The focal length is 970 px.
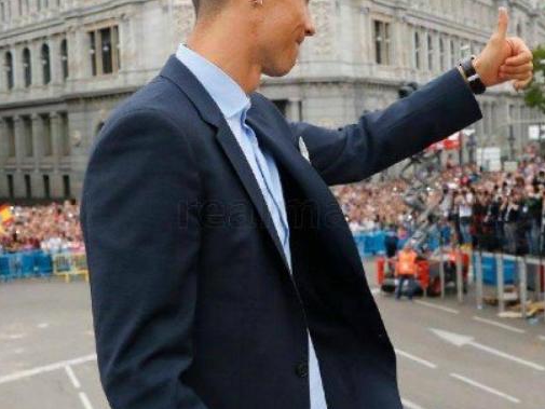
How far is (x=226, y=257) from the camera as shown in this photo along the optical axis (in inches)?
82.3

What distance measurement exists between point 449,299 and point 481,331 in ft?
17.0

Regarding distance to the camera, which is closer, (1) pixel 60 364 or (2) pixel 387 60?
(1) pixel 60 364

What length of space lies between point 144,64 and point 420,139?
182 feet

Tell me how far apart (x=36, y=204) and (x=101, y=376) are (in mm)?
65553

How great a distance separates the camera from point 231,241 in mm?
2086

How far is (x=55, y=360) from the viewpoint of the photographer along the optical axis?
69.1ft

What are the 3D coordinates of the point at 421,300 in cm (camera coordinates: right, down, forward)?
(437, 282, 2831)

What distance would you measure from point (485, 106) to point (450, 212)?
160 ft

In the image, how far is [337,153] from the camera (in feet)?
9.27

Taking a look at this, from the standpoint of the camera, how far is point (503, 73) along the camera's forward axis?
2732 millimetres

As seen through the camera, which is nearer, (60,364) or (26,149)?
(60,364)

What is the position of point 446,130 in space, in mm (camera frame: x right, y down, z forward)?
(498, -213, 2766)

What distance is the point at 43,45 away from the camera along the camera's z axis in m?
67.3

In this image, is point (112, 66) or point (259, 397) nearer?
point (259, 397)

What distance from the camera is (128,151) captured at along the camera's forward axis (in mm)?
1986

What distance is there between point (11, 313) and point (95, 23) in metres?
36.1

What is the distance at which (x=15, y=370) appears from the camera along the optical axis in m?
20.4

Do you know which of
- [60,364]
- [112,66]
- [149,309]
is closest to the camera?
[149,309]

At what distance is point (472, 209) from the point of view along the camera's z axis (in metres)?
28.0

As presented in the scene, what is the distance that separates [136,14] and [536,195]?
37.3 m

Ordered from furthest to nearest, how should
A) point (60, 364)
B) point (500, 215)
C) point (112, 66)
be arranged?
point (112, 66) > point (500, 215) > point (60, 364)

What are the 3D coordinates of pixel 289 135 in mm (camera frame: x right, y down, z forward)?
(46, -184, 2586)
